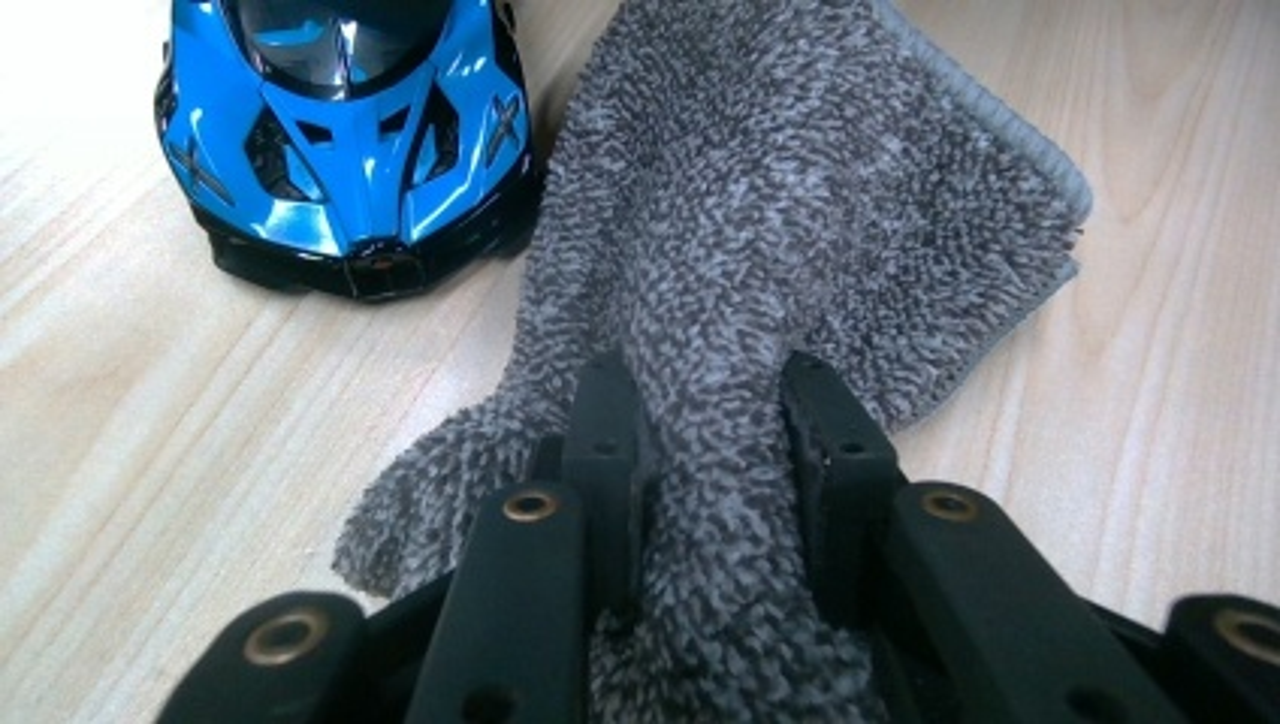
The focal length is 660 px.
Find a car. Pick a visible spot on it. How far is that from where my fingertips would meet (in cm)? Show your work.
Where the fingertips would meet: pixel (696, 406), depth ≈ 11.4 cm
Car: pixel (345, 119), depth ≈ 12.3 cm
Forward = object depth - fingertip depth = 12.3 - 11.4 = 0.9 cm
Right of the fingertips ≈ -6.5 cm
Down from the fingertips ≈ -5.3 cm
Distance = √(forward² + right² + down²) = √(0.9² + (-6.5)² + (-5.3)²) = 8.4 cm
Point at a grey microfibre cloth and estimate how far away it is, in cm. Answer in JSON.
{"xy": [810, 203], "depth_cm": 9.6}
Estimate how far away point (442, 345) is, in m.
0.132
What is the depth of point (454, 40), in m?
0.130
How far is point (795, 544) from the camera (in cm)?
7.7
